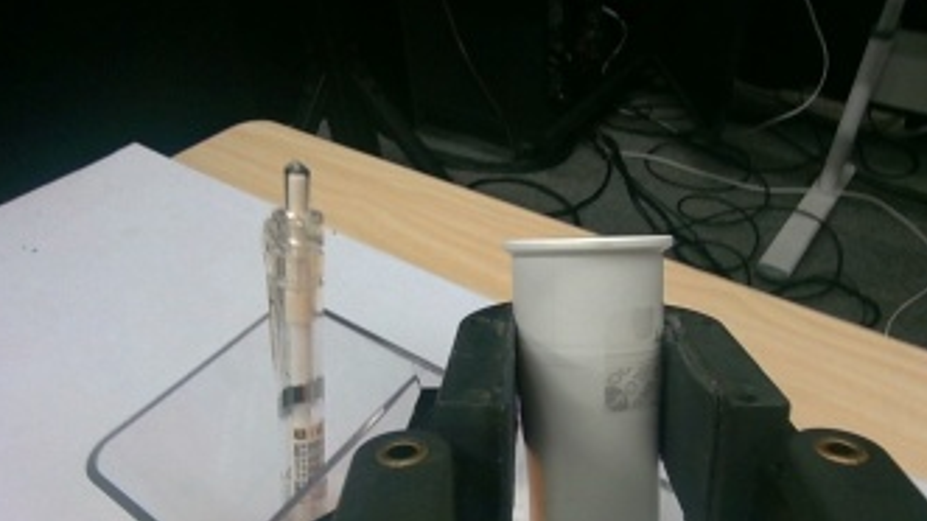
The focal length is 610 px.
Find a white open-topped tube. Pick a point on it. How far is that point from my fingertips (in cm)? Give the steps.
Where the fingertips would meet: pixel (581, 367), depth ≈ 11.2 cm
White open-topped tube: pixel (595, 511), depth ≈ 8.9 cm
Ahead = object depth − fingertip depth = 8.9 − 11.2 = -2.3 cm
Right of the fingertips ≈ 0.0 cm
Down from the fingertips ≈ 1.9 cm
Total distance = √(ahead² + right² + down²) = √((-2.3)² + 0.0² + 1.9²) = 3.0 cm
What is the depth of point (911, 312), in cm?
113.2
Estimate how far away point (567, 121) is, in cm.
147.5
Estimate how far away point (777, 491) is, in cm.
7.0
